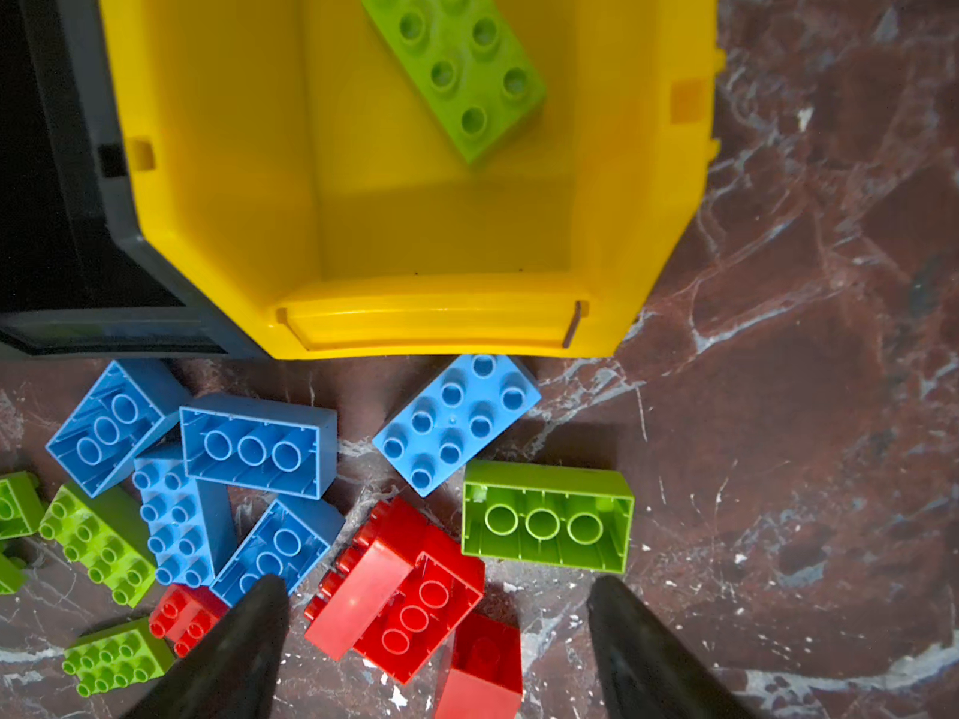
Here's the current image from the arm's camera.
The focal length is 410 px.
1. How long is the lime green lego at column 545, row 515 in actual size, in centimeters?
6.5 centimeters
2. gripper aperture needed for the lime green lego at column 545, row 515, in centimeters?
3.7 centimeters
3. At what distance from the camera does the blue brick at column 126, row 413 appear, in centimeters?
18.6 centimeters
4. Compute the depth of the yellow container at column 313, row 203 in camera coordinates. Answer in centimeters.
16.3 centimeters
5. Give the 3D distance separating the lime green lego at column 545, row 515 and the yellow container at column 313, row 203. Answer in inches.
6.0 inches
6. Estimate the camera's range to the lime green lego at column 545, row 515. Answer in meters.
0.169 meters
